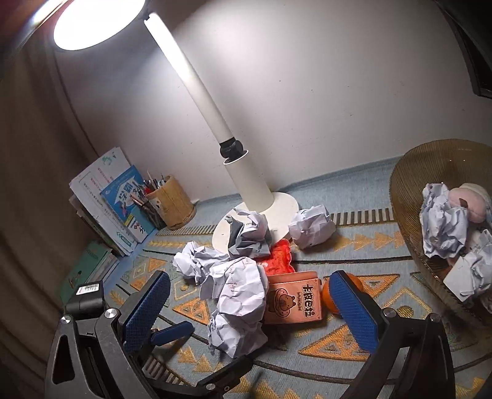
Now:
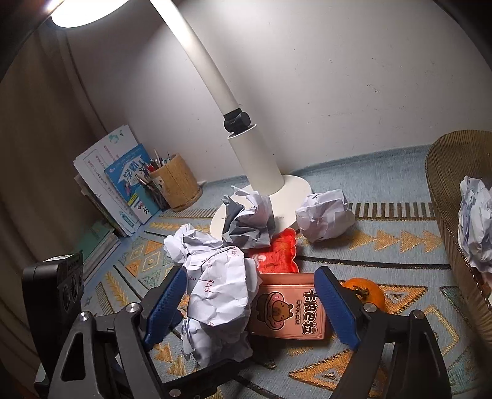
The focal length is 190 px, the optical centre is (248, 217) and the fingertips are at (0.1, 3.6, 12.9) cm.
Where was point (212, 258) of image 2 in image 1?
[232, 266]
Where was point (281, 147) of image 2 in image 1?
[269, 167]
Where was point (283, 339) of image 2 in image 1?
[290, 324]
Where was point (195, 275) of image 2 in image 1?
[220, 281]
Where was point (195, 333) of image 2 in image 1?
[221, 328]
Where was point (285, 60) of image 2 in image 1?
[272, 89]
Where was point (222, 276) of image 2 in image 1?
[243, 279]
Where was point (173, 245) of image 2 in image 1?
[183, 261]
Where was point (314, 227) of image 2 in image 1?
[303, 236]
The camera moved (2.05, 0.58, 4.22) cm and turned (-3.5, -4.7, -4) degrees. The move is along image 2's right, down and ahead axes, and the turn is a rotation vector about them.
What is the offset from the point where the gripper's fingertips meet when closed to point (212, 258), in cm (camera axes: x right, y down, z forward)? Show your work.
In image 1: (232, 266)
Lens distortion: small
Corrected for the turn = (232, 266) rotated by (3.5, 4.7, 4) degrees = (245, 253)
Parallax in x = 245 - 212 = 33 px
Pixels from centre = 245 - 248 = -3 px
Depth = (focal length · move right - pixels from centre · move ahead) / parallax = (190 · 2.05 - (-3) · 4.22) / 33 = (389.5 - (-12.66)) / 33 = 402.16 / 33 = 12.2 cm
Right of the camera = (x - centre x) · depth / focal length = (212 - 248) · 12.2 / 190 = -2.3 cm
Down from the camera = (y - centre y) · depth / focal length = (258 - 217) · 12.2 / 190 = 2.6 cm
From the fingertips = (right, down, depth) - fingertips = (-2.3, 2.6, 12.2) - (0.1, 3.6, 12.9) = (-2.4, -1.0, -0.7) cm
Between the fingers? maybe
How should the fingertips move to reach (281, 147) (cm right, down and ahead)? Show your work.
In image 1: (269, 167)
Lens distortion: too large to triangulate
Estimated depth ≈ 29.6 cm
Right of the camera ≈ 5.5 cm
Down from the camera ≈ -11.6 cm
From the fingertips = (right, down, depth) - fingertips = (5.5, -11.6, 29.6) - (0.1, 3.6, 12.9) = (5.4, -15.2, 16.7) cm
Between the fingers? no
